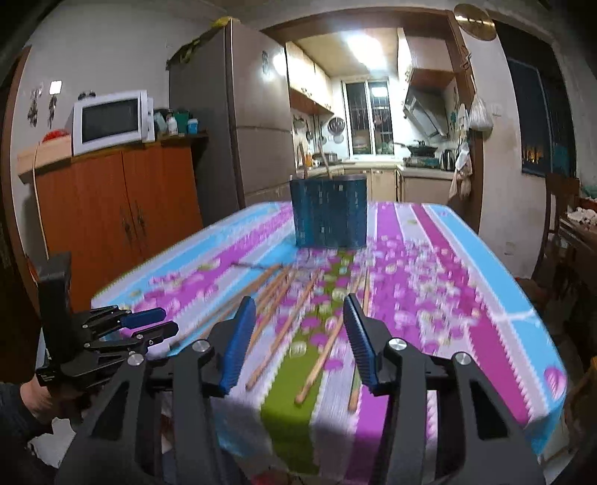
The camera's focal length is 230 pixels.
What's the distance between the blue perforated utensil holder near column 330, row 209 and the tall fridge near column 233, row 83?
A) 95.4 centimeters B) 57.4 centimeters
A)
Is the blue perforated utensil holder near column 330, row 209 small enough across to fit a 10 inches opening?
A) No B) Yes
B)
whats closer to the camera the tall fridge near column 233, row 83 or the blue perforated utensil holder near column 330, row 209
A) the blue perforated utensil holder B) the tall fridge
A)
